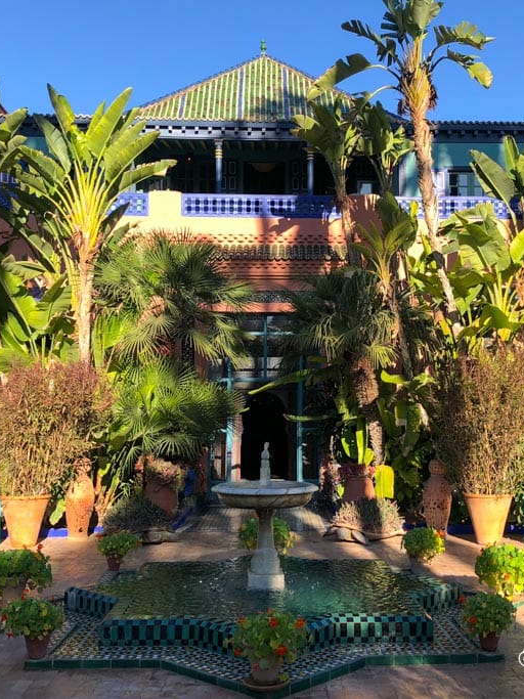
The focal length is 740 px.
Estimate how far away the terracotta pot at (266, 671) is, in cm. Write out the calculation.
Edge pixels: (249, 673), (282, 673)
Actual size ≈ 21.9 cm
Size in pixels = 282 - 249 = 33 px
Distance from the camera = focal length × actual size / size in pixels = 740 × 21.9 / 33 = 491.1 cm
